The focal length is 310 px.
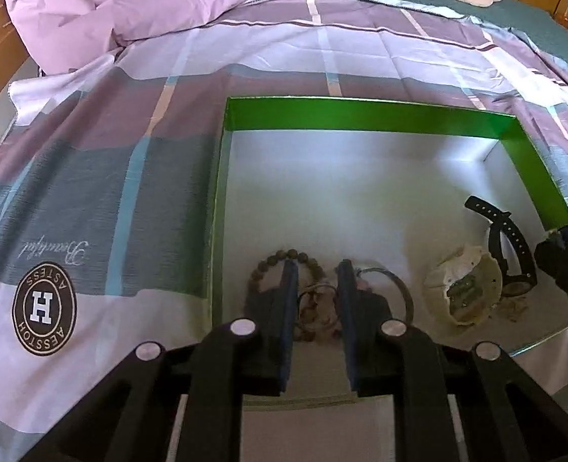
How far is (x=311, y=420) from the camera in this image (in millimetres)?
180

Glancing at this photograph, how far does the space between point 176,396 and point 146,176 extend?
233mm

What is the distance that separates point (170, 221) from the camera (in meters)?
0.245

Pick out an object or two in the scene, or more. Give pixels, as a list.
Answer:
- thin ring (310,299)

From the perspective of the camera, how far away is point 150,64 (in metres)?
0.352

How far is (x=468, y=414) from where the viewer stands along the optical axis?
0.058 meters

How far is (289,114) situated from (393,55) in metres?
0.283

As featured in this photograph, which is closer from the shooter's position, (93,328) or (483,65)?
(93,328)

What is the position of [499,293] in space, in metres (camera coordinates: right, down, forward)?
(0.166, 0.055, 0.198)

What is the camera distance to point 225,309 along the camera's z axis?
0.212 meters

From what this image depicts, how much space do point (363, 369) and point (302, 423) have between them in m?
0.144

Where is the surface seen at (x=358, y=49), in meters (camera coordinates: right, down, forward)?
(0.106, -0.266, 0.391)

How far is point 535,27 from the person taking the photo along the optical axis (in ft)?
2.027

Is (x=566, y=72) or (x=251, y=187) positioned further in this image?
(x=566, y=72)

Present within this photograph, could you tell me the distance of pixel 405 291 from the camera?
223 millimetres

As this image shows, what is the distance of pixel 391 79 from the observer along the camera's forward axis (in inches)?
14.06

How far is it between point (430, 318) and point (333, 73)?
1.008 ft

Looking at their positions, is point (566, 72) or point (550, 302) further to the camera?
point (566, 72)
